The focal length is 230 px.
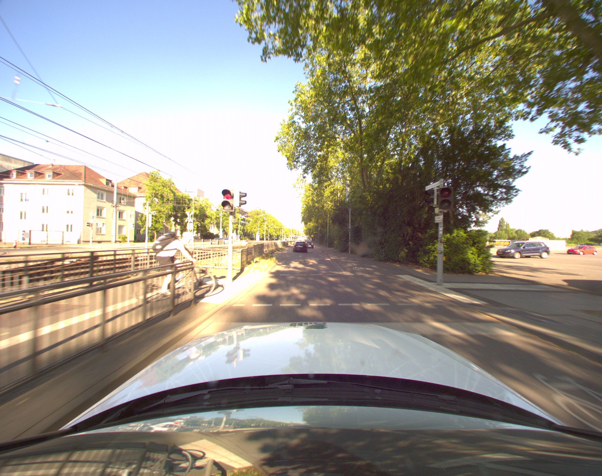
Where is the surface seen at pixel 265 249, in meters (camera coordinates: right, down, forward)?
(-4.13, 1.32, 23.56)

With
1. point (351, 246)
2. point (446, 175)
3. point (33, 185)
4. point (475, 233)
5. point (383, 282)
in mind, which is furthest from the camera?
point (33, 185)

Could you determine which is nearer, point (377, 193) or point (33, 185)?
point (377, 193)

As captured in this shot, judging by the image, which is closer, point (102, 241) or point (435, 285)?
point (435, 285)

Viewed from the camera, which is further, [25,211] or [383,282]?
[25,211]

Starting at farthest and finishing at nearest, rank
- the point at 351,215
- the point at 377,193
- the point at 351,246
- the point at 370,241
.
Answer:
the point at 351,215 > the point at 351,246 > the point at 370,241 > the point at 377,193

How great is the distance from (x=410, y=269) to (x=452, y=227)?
2.78m

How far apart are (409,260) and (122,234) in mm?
54294

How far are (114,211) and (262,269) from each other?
41.7 metres

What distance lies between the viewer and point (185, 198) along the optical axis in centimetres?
5874

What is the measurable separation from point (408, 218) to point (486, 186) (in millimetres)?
3791

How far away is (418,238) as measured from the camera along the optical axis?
41.9 ft

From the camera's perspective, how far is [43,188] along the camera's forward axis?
123 feet

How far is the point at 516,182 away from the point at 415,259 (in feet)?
17.9

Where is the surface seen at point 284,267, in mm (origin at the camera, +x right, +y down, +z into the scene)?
(-1173, 1754, 12895)

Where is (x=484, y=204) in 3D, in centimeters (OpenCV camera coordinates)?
(770, -136, 966)

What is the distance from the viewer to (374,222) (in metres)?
16.1

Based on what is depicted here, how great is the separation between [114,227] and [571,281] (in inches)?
2063

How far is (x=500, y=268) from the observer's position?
12.2m

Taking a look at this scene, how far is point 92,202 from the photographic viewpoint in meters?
39.0

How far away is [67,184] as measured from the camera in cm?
3717

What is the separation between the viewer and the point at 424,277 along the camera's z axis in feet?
29.9

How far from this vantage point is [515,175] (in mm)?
8463
